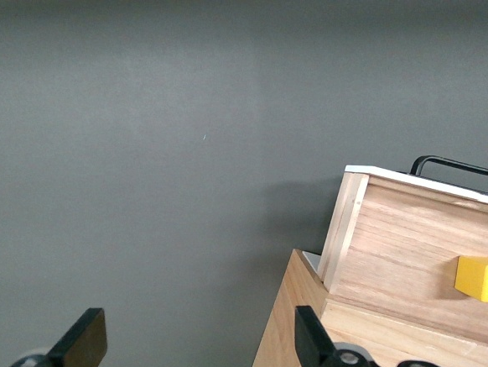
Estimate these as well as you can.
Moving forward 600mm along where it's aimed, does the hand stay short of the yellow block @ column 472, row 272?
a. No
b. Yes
a. No
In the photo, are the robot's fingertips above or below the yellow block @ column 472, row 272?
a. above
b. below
b. below
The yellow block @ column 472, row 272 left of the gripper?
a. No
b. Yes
a. No
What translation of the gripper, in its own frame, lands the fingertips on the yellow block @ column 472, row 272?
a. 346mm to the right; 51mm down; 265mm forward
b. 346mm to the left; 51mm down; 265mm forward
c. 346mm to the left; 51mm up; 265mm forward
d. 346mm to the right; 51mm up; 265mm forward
a. 346mm to the right; 51mm down; 265mm forward
